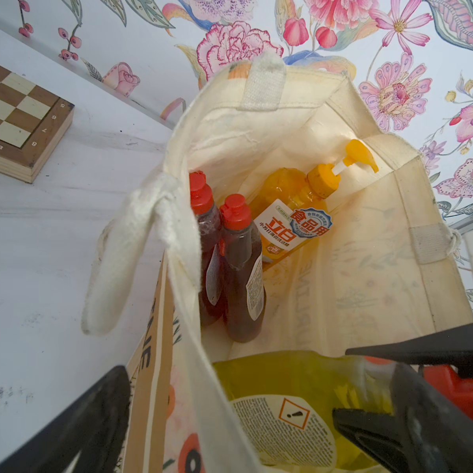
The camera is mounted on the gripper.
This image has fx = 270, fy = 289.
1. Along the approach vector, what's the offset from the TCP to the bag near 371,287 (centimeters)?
16.8 cm
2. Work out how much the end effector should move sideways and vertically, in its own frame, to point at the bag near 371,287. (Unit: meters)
0.118 m right, 0.093 m down
